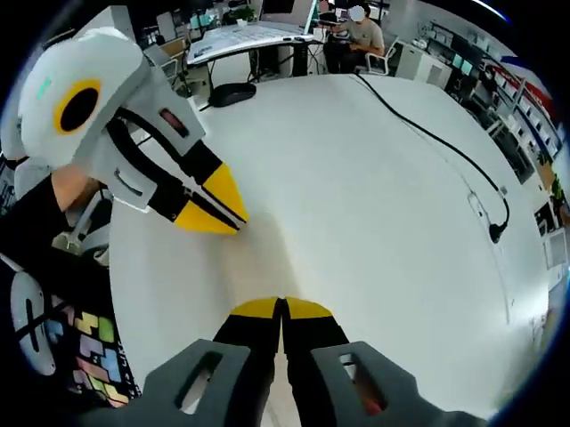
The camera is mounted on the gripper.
- How far away from the viewer does the spot at pixel 323,147 sit in inches? No need to be exact. Tell me briefly.
- Around 10 inches.
- How far away from the viewer does the spot at pixel 414,240 sit in inches? No need to be exact. Tell me briefly.
- Around 7 inches.
- How far away from the viewer does the spot at pixel 325,95 sit in inches? No need to be exact. Tell me briefly.
- Around 13 inches.
- How far away from the viewer does the spot at pixel 404,288 sit in inches? No need to be exact. Tell me briefly.
- Around 6 inches.
- How far away from the viewer does the spot at pixel 390,176 sit in inches? No need to be exact. Tell me briefly.
- Around 9 inches.
- How far away from the viewer does the spot at pixel 272,124 sit in inches? No need to be exact. Tell me briefly.
- Around 11 inches.
- Tell me the distance between the camera and the spot at pixel 275,156. Report lengths in inches. No need to be exact. Tell me briefly.
- I'd estimate 10 inches.
- Please estimate how far the spot at pixel 275,156 lies from the spot at pixel 325,95. Report lengths in inches. No need to be exact. Tell me briefly.
- roughly 8 inches
